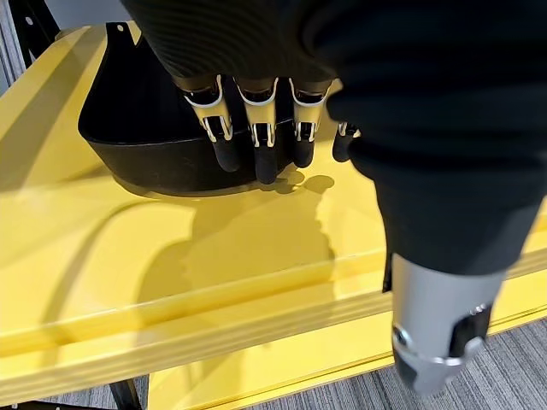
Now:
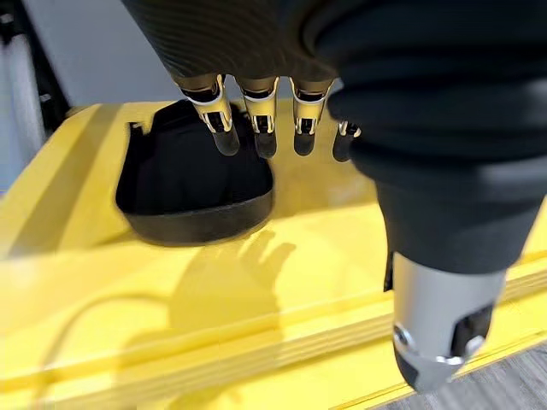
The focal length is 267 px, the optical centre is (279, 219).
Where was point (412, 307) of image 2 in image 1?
on the gripper
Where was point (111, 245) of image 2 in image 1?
[84, 180]
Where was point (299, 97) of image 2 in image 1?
on the gripper
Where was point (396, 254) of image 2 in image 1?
on the gripper
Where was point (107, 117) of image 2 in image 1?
[98, 36]
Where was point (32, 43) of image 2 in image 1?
out of view
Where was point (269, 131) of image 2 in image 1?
on the gripper
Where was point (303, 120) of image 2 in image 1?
on the gripper
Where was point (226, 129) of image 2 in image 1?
on the gripper
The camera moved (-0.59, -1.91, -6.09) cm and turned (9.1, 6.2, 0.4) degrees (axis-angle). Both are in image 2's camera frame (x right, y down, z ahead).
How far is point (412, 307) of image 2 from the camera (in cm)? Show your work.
Same point in image 1: it moves with the camera, so can't triangulate
Depth ≈ 7.0 cm
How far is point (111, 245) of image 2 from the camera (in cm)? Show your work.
Same point in image 1: (84, 180)
Lens distortion: small
With the camera's turn undone = (84, 180) rotated by (-9.1, -6.2, -0.4) degrees = (38, 223)
Disparity in x = 38 − 111 = -73 px
Pixels from centre = 38 − 279 = -241 px
Depth = (focal length × move right − pixels from centre × move ahead) ÷ disparity = (267 × (-0.59) − (-241) × (-6.09)) ÷ (-73) = (-157.53 − 1467.69) ÷ (-73) = -1625.22 ÷ (-73) = 22.3 cm
